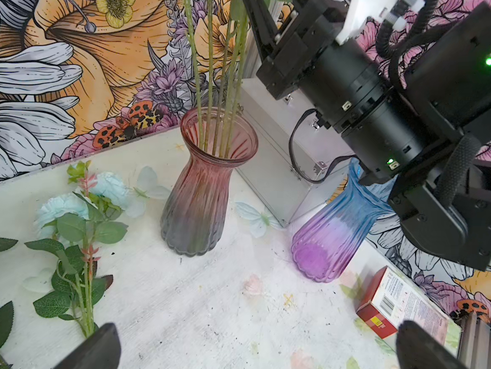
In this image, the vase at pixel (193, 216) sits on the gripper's left.
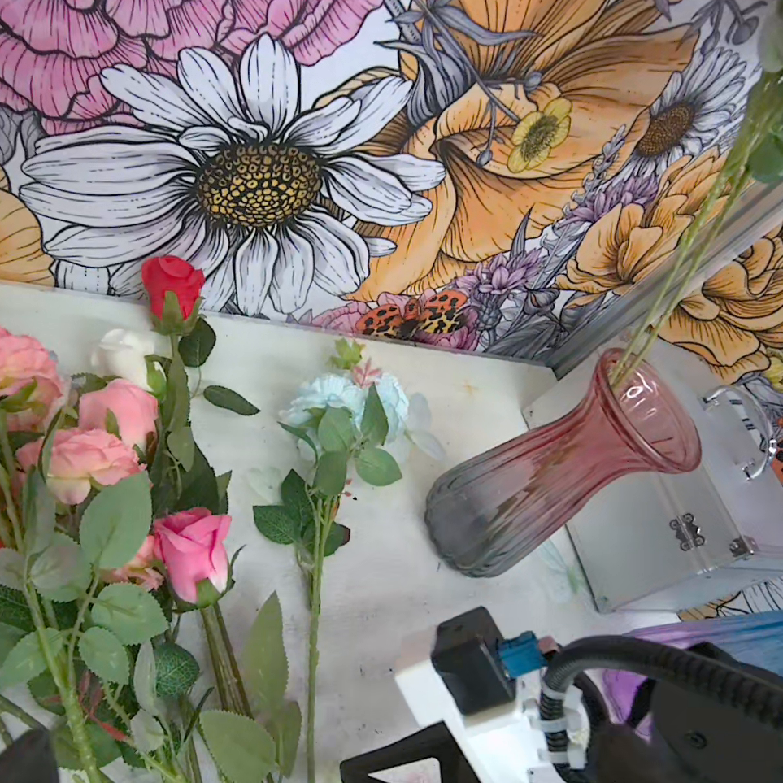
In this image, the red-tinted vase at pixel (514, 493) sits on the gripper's right.
